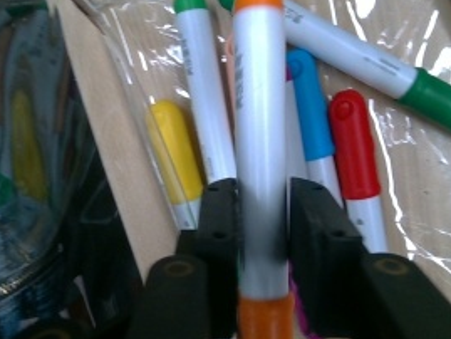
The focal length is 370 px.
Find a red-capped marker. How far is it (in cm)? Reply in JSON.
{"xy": [361, 188], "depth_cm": 15.8}
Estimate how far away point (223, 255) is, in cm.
7.6
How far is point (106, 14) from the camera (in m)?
0.169
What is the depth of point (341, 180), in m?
0.163
